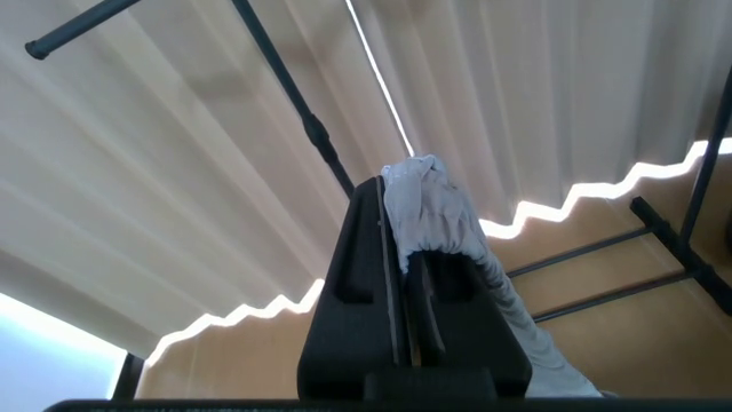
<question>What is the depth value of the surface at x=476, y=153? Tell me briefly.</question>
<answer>It's roughly 1.039 m from the lens.</answer>
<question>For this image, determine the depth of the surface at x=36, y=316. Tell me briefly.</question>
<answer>I'd estimate 1.247 m.</answer>
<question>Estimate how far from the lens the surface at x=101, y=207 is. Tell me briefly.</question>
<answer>Around 0.992 m.</answer>
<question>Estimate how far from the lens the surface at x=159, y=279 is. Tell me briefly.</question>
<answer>1.235 m from the camera.</answer>
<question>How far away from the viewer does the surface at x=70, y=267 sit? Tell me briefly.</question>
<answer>1.138 m or so.</answer>
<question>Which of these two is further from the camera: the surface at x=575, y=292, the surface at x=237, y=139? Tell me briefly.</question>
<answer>the surface at x=575, y=292</answer>
